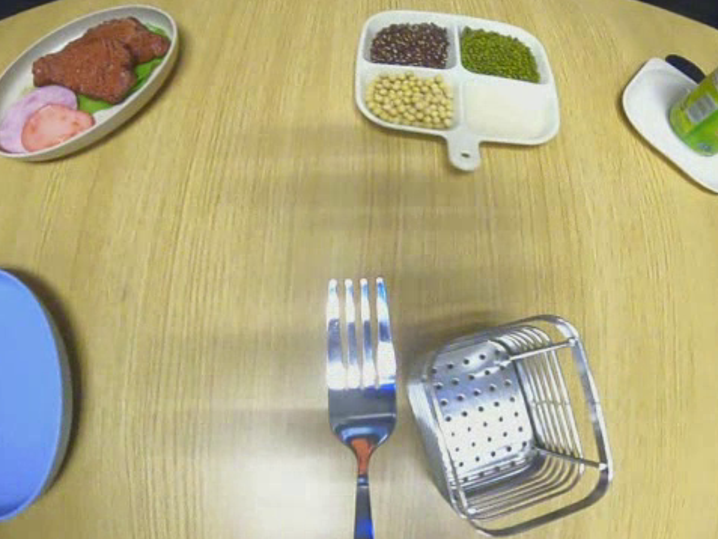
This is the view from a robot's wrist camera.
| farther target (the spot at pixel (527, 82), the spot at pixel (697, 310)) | spot at pixel (527, 82) |
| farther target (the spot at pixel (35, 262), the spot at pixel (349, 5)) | spot at pixel (349, 5) |
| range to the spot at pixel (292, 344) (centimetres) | 30.6 |
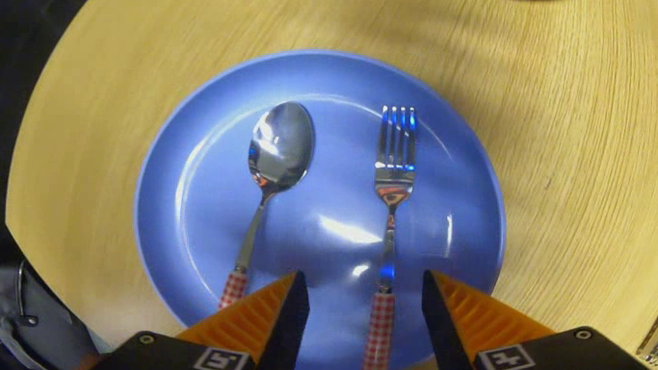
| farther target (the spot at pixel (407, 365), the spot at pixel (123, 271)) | spot at pixel (123, 271) |
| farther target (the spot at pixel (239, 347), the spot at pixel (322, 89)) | spot at pixel (322, 89) |
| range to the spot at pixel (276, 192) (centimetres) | 18.8 |
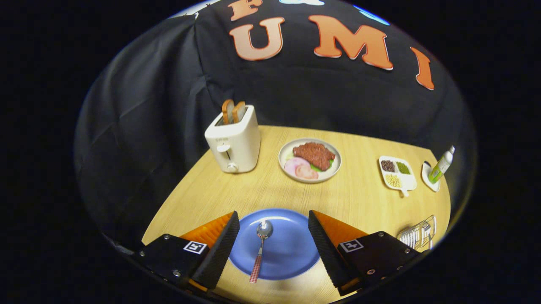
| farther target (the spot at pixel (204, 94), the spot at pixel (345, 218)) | spot at pixel (204, 94) |
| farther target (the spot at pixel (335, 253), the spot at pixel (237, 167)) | spot at pixel (237, 167) |
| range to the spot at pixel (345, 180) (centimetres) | 36.4 |
